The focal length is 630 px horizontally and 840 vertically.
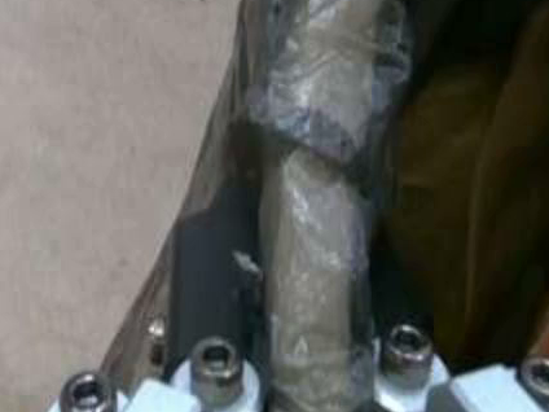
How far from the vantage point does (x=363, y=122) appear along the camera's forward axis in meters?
0.118

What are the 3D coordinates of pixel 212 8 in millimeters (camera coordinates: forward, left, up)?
(735, 74, 173)

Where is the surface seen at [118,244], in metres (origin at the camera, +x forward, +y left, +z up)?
(0.579, 0.147, -0.027)

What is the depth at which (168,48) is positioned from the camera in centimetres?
70.5

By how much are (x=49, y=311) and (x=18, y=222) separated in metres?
0.088

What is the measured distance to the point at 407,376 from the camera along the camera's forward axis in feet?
0.346

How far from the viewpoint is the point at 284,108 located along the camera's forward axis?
0.116 m

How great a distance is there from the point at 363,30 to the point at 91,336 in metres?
0.461

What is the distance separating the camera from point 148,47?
2.315ft

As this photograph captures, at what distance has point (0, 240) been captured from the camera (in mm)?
582

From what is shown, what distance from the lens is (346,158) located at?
11.7 cm

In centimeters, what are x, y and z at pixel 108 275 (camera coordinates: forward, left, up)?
(56.4, 15.3, -4.7)

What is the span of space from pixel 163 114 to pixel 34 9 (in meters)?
0.224

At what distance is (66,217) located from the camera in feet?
1.952

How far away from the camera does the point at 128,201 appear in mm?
602
